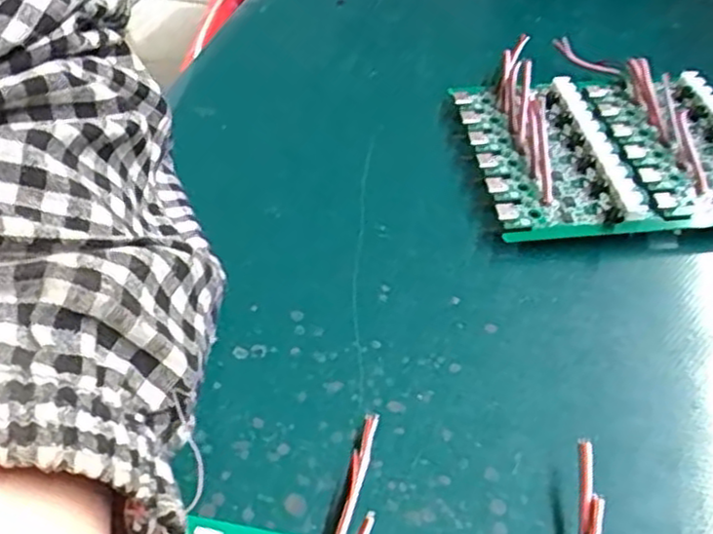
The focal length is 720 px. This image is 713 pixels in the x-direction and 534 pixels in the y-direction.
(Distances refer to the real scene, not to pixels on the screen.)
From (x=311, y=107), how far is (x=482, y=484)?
0.207m

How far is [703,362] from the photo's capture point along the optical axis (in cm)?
23.2

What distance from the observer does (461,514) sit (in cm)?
19.9

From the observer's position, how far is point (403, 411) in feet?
0.733

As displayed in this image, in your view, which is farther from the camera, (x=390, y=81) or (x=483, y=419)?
(x=390, y=81)

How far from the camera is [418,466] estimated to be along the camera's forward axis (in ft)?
0.689

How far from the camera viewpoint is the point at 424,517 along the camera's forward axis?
199 millimetres

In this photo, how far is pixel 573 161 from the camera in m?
0.296

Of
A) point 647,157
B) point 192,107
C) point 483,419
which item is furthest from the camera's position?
point 192,107

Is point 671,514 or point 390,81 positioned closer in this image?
point 671,514

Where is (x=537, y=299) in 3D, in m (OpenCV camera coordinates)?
(0.064, 0.012, 0.254)

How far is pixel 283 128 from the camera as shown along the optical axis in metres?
0.337

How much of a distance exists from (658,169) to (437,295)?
111mm

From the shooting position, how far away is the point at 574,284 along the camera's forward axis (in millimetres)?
259

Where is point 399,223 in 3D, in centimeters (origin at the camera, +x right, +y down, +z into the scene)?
(1.7, -1.7, 28.5)

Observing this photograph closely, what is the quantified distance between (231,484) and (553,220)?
0.150m

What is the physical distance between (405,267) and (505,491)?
9.4 cm

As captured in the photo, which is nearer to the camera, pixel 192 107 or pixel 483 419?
pixel 483 419

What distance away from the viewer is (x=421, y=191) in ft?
0.970

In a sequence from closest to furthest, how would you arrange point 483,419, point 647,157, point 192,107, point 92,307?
point 92,307 → point 483,419 → point 647,157 → point 192,107

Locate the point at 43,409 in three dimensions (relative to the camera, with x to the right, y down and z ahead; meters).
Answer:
(-0.064, 0.029, 0.150)

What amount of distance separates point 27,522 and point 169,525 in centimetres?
3.0
